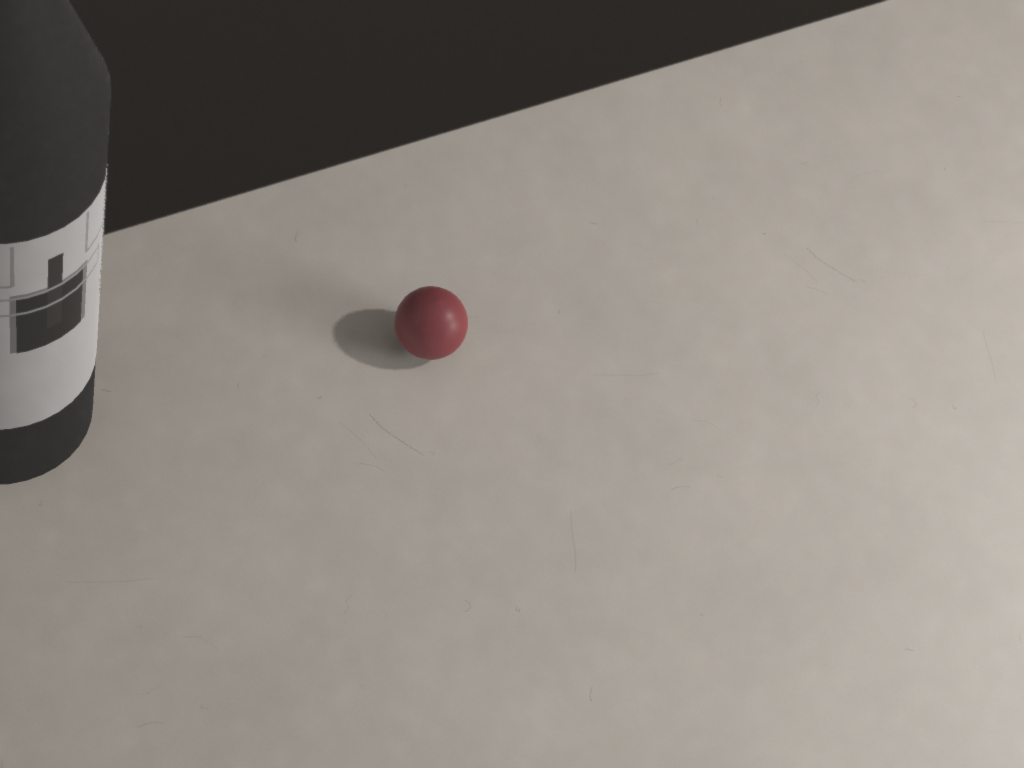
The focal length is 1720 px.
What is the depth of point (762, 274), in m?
0.835
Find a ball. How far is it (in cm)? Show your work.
Pixel: (431, 323)
Edges: (394, 323), (467, 323)
Size in the image = 467 - 394 = 73 px
Physical size: about 3.1 cm
Distance from the camera = focal length * physical size / size in the image = 1720 * 3.1 / 73 = 73.0 cm
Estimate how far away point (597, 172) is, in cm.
84.9
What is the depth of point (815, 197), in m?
0.874
